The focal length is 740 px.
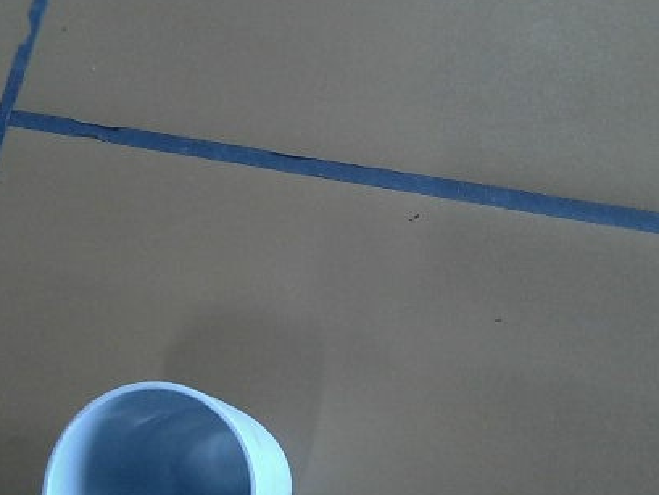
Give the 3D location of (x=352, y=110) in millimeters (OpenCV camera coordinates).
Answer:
(12, -70, 388)

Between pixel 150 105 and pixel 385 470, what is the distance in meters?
0.229

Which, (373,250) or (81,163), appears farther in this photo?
(81,163)

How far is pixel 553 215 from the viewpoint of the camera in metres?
0.355

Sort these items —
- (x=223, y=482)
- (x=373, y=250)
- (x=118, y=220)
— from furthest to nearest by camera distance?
1. (x=118, y=220)
2. (x=373, y=250)
3. (x=223, y=482)

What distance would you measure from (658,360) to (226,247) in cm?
21.2

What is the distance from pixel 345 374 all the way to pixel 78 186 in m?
0.179

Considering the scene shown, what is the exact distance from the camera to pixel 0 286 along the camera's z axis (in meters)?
0.398

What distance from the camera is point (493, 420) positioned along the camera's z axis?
335 mm

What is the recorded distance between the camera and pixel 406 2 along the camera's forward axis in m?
0.399

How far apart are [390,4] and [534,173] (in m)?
0.120

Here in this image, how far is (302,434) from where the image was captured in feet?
1.145

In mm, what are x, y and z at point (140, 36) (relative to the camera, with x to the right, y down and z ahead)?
(-105, -117, 423)

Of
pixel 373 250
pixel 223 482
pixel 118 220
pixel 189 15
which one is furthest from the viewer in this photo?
pixel 189 15

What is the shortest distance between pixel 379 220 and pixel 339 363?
0.241 ft

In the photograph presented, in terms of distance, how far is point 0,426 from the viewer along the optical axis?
14.83 inches

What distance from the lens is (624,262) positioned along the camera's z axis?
0.344 m

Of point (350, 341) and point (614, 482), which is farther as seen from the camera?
point (350, 341)

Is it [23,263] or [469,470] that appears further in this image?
[23,263]

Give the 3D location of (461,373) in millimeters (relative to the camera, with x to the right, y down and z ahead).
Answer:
(61, 58, 343)

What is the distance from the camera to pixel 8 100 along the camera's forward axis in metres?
0.428

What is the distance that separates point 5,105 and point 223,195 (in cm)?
14.4

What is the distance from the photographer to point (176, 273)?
38.2cm
